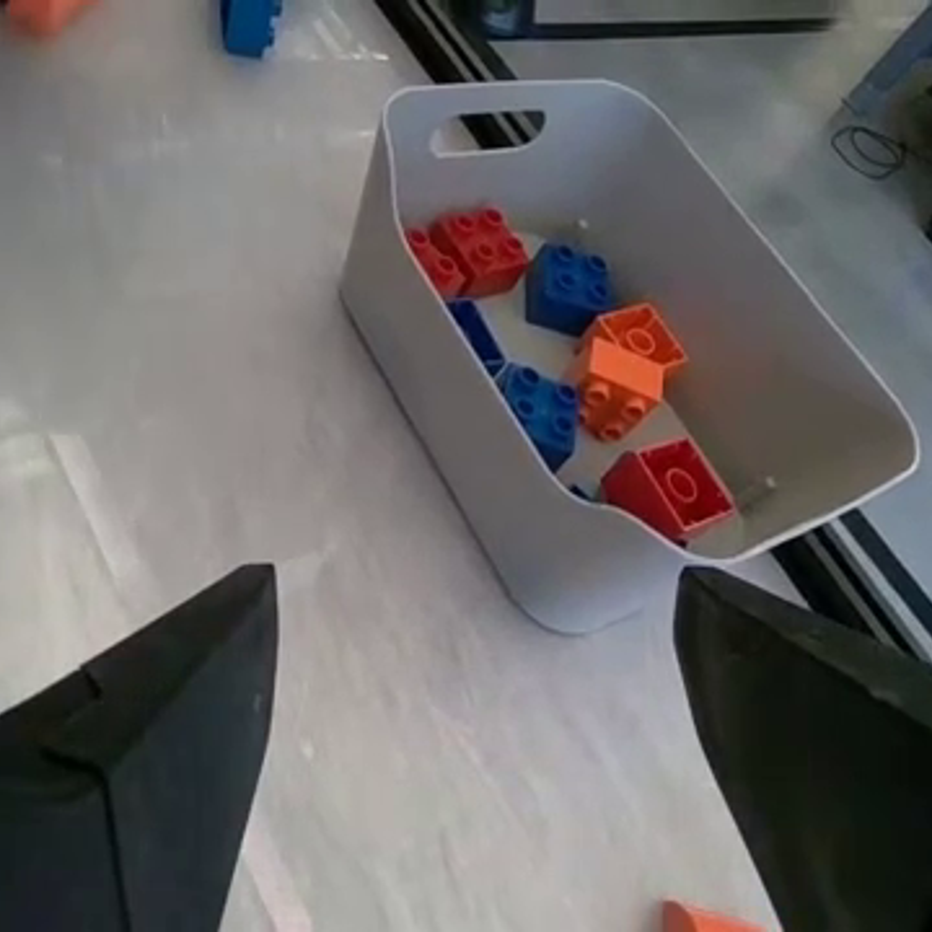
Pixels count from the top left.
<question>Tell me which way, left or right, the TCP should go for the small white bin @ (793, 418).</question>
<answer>right</answer>
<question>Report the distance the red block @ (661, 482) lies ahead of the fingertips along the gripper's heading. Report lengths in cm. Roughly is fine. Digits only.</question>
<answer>17</answer>
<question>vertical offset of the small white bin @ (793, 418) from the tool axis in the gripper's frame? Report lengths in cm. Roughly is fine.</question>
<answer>down: 4</answer>
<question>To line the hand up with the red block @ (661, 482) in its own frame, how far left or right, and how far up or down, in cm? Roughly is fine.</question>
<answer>right: 8; down: 5</answer>
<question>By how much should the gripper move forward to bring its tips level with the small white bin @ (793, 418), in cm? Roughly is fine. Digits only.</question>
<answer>22</answer>
